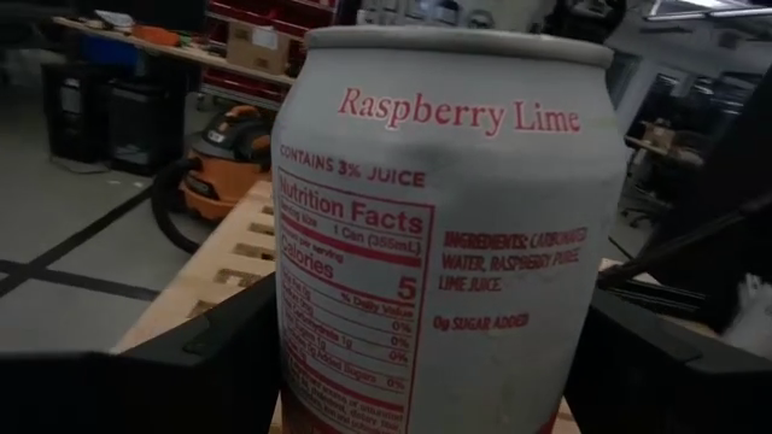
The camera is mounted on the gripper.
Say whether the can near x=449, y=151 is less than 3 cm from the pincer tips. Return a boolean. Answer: False
